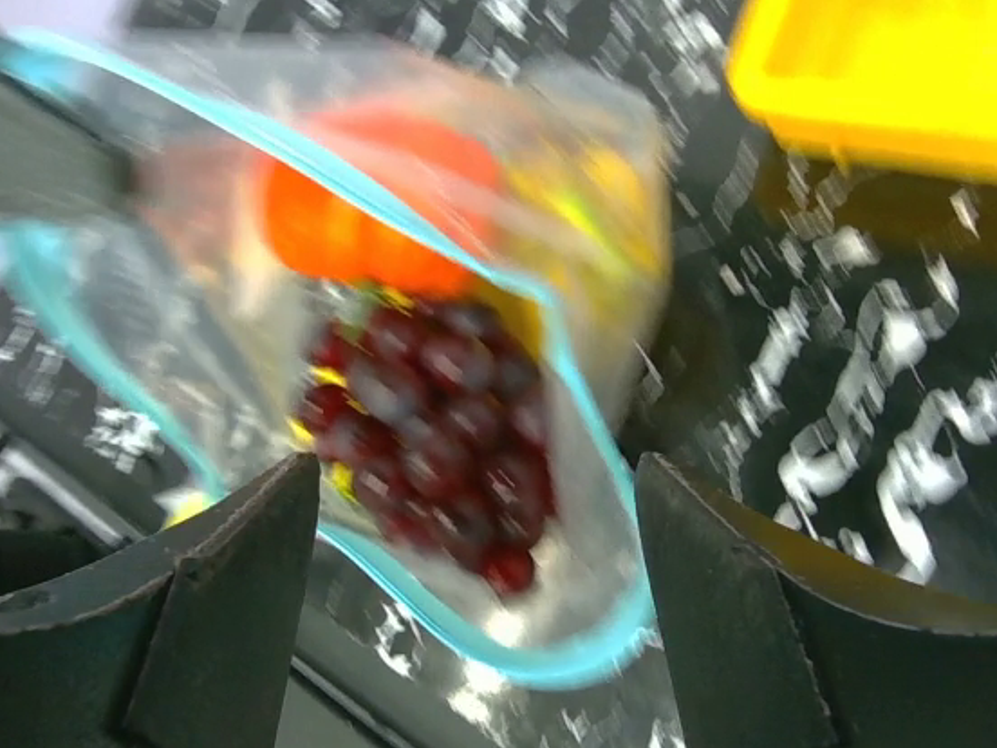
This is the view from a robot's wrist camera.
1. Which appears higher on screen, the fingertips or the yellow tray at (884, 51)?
the yellow tray at (884, 51)
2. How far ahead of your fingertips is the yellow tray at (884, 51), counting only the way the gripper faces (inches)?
10.1 inches
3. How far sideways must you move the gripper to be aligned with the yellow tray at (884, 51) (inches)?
right by 7.7 inches
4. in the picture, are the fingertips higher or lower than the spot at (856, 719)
higher
